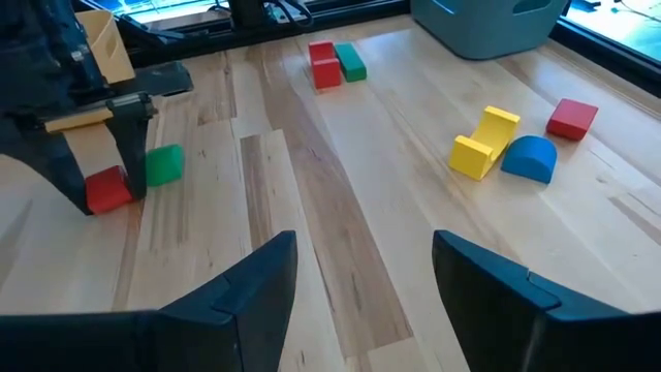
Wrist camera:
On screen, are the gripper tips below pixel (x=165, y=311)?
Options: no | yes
no
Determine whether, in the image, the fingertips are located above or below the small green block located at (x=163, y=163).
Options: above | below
below
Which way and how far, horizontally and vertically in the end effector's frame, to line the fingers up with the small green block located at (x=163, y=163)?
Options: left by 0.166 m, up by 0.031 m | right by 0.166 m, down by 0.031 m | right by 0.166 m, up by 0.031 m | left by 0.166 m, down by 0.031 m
left by 0.166 m, down by 0.031 m
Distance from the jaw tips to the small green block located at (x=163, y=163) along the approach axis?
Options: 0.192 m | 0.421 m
0.192 m
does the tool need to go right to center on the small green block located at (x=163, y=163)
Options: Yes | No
No
